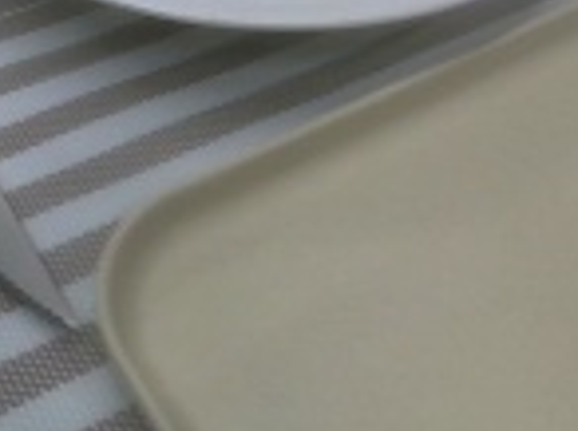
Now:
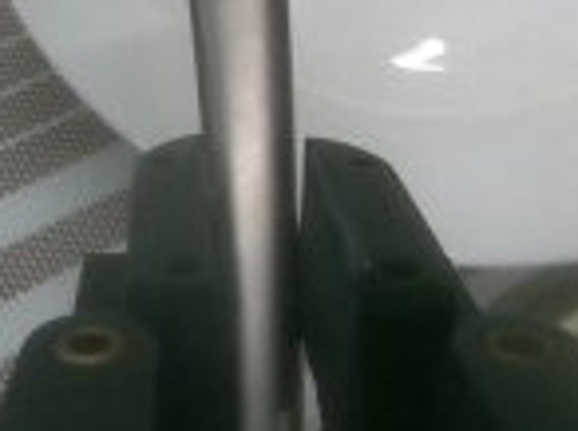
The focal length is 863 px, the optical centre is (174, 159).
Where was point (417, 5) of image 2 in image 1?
out of view
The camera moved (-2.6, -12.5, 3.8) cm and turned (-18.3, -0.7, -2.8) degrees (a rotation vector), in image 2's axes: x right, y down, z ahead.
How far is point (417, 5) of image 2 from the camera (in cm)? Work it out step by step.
Match in image 1: out of view, so can't triangulate
Depth by eye: about 21.7 cm
